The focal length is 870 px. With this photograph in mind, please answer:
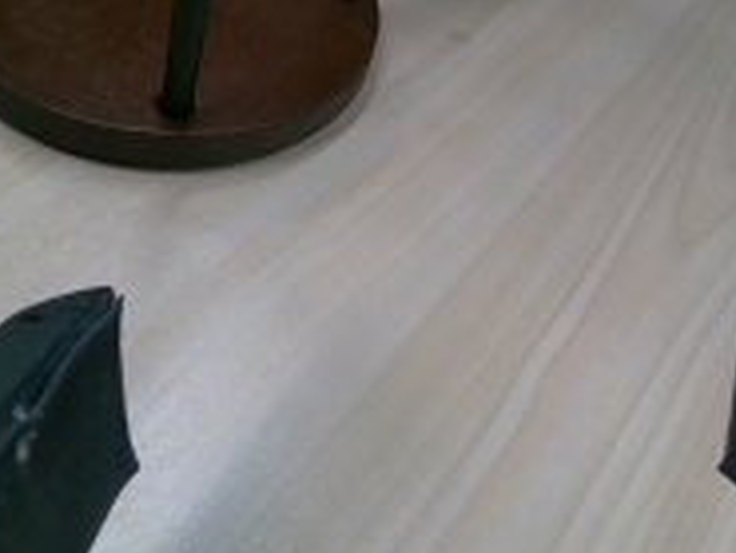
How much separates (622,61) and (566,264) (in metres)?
0.086

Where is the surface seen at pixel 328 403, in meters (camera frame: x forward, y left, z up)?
(0.163, 0.008, -0.024)

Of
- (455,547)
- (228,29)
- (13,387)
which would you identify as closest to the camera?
(13,387)

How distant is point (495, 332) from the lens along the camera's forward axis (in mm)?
183

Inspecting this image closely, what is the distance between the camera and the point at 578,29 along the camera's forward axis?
0.845ft

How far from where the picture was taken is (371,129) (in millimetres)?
210

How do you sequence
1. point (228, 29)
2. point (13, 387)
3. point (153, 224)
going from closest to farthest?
point (13, 387) < point (153, 224) < point (228, 29)

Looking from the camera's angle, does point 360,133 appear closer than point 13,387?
No

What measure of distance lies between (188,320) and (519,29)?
13.9 centimetres

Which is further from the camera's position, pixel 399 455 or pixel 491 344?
pixel 491 344

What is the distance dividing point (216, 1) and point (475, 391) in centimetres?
11.1

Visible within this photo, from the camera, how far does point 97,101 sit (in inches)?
7.01

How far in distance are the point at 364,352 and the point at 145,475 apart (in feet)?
0.161

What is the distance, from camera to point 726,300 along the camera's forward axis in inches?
8.16

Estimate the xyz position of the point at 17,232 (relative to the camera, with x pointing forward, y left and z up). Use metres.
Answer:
(0.168, 0.069, 0.009)

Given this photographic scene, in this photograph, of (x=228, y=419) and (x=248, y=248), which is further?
(x=248, y=248)

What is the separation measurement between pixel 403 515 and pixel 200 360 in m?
0.047

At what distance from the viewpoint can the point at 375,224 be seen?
0.193 metres

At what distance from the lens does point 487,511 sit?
0.159 meters

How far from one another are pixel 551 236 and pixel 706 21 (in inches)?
4.84

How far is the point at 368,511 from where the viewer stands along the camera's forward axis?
0.153 metres

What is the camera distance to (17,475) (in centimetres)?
7.3

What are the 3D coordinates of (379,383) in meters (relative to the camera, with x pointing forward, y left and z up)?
(0.169, -0.002, -0.021)
